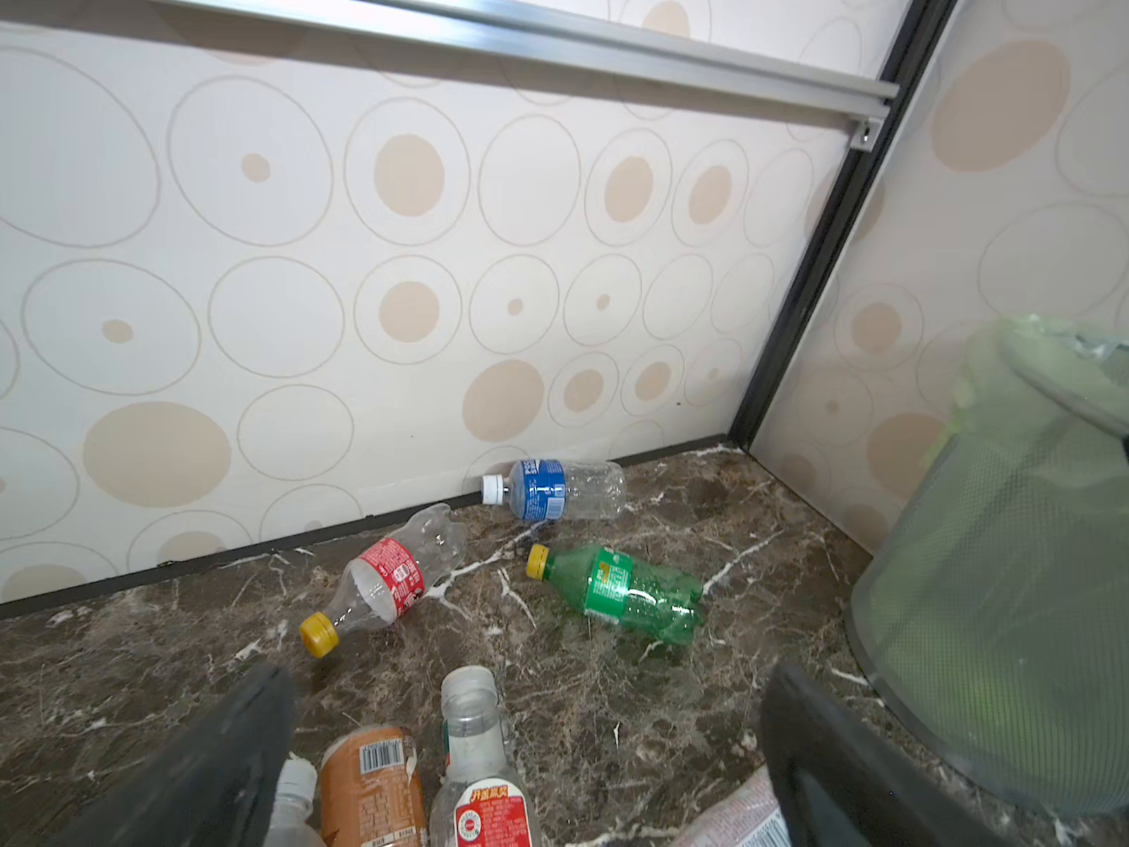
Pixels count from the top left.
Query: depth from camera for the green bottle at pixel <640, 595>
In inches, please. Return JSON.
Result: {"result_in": 16.4}
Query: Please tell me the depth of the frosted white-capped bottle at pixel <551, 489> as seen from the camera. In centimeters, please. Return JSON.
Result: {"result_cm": 51.2}
